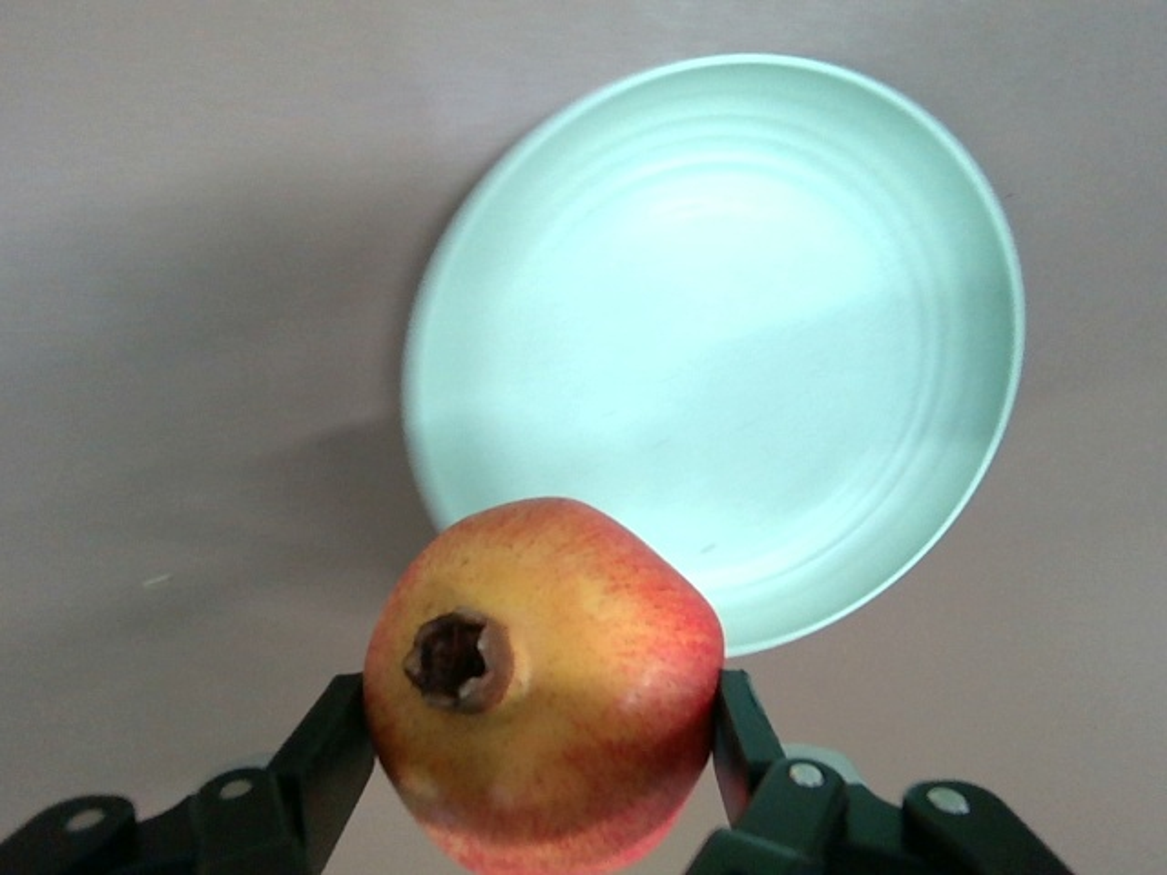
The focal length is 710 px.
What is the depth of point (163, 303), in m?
0.247
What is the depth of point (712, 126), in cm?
24.6
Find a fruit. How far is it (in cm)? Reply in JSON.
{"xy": [544, 657], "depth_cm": 12.7}
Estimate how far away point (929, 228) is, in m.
0.265
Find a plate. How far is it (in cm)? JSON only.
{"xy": [719, 314], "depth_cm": 27.2}
